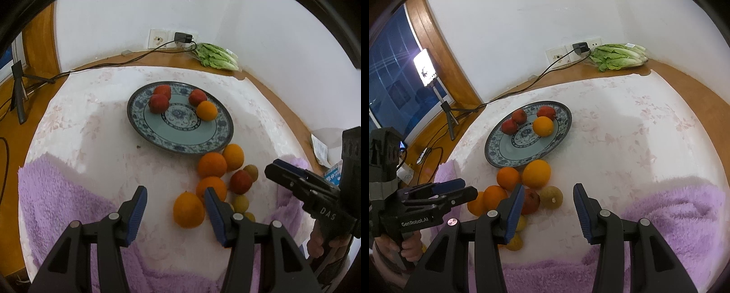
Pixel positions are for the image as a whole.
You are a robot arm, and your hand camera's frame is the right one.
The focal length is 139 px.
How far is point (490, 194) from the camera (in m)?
0.162
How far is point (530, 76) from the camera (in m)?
0.518
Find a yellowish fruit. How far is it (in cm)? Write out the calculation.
Pixel: (551, 196)
Edge pixels: (549, 185), (554, 209)
Size in pixels = sqrt((554 - 549)^2 + (209 - 185)^2) = 25 px
Physical size: about 2.7 cm
Distance = focal length * physical size / size in pixels = 139 * 2.7 / 25 = 15.0 cm
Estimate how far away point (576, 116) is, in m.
0.255
